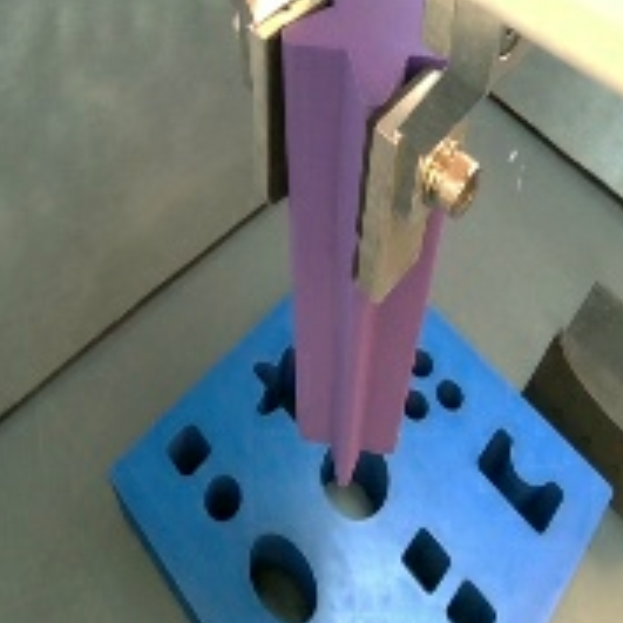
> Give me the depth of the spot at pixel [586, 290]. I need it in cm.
~51.1 cm
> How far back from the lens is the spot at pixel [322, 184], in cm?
~15.4 cm
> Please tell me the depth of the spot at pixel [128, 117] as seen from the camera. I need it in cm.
~43.6 cm
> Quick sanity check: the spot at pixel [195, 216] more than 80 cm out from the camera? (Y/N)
N
